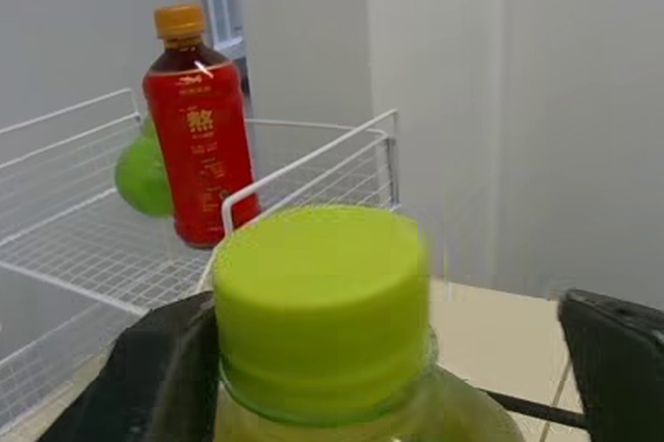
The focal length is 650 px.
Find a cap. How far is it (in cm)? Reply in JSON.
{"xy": [322, 288], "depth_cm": 7.9}
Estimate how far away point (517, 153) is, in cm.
92.4
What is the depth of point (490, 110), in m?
0.925
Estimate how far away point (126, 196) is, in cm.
43.7
